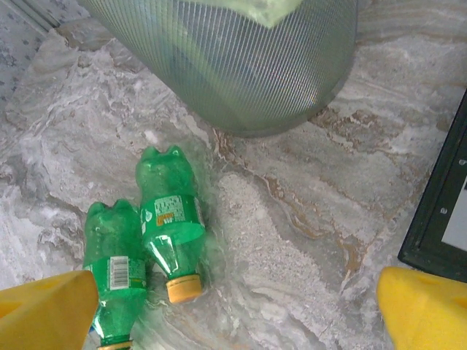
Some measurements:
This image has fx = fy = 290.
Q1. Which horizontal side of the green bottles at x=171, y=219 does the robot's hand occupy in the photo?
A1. Right

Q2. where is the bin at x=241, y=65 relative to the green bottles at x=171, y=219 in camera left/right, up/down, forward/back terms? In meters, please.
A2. Right 0.063 m / up 0.127 m / back 0.040 m

